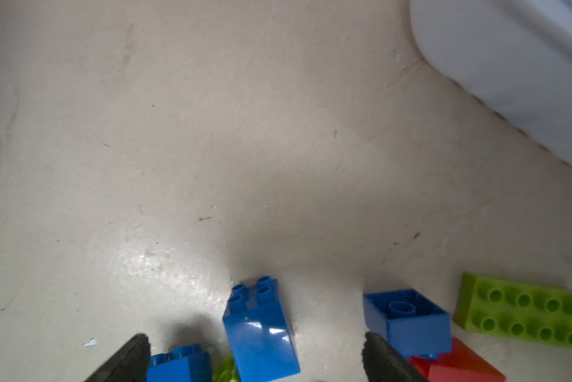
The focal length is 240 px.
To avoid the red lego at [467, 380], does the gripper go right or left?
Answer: left
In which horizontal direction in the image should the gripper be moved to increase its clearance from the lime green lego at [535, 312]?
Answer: left
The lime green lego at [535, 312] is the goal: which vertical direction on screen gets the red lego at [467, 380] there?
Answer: up
